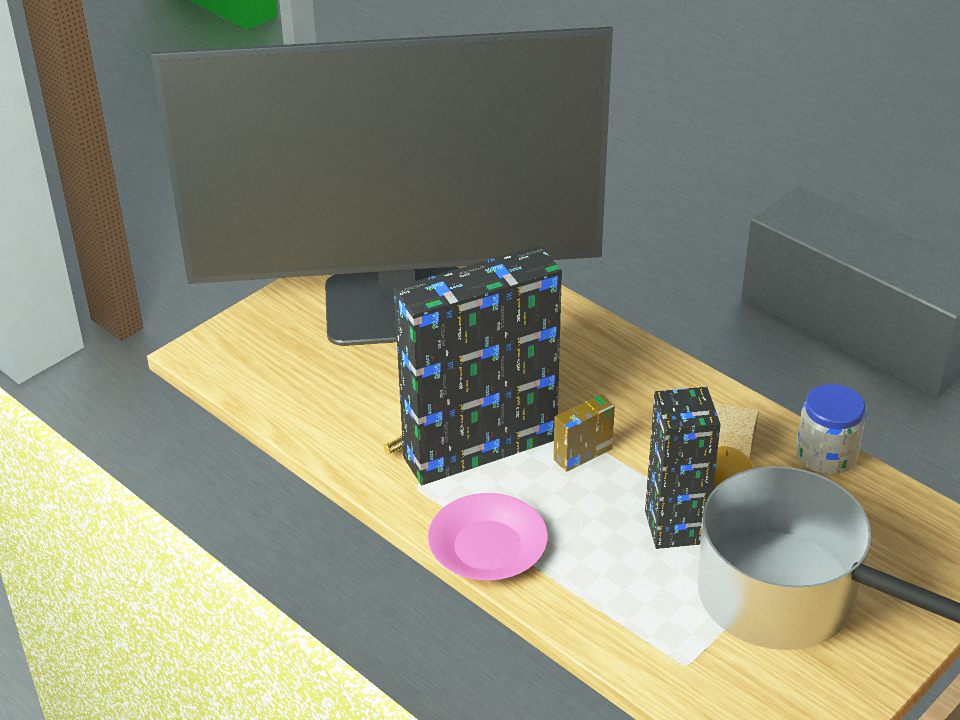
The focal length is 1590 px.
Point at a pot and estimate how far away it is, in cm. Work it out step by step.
Pixel: (791, 549)
Edge pixels: (808, 471), (834, 635)
Size in pixels = √((834 − 808)² + (635 − 471)²) = 166 px
Real size ≈ 20.5 cm
Depth = focal length × real size / size in pixels = 1590 × 20.5 / 166 = 196.4 cm
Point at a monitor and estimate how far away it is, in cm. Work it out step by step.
Pixel: (385, 160)
Edge pixels: (175, 203), (605, 179)
Size in pixels = √((605 − 175)² + (203 − 179)²) = 431 px
Real size ≈ 61.7 cm
Depth = focal length × real size / size in pixels = 1590 × 61.7 / 431 = 227.6 cm
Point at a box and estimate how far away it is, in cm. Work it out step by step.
Pixel: (478, 362)
Edge pixels: (398, 370), (558, 361)
Size in pixels = √((558 − 398)² + (370 − 361)²) = 160 px
Real size ≈ 21.5 cm
Depth = focal length × real size / size in pixels = 1590 × 21.5 / 160 = 213.7 cm
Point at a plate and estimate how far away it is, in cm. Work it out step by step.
Pixel: (487, 536)
Edge pixels: (428, 536), (546, 536)
Size in pixels = 546 − 428 = 118 px
Real size ≈ 15.1 cm
Depth = focal length × real size / size in pixels = 1590 × 15.1 / 118 = 203.5 cm
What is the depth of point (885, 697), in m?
1.848
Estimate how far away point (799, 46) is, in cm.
477.7
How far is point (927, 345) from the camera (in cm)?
349.6
